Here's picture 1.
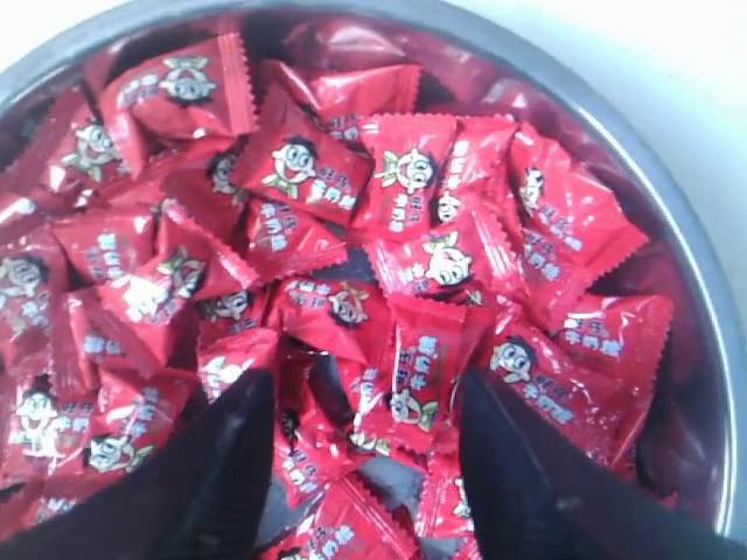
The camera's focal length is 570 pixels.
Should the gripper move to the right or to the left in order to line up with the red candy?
left
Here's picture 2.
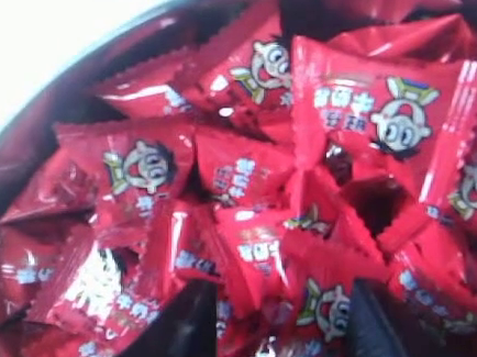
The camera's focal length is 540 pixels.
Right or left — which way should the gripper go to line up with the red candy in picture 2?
right
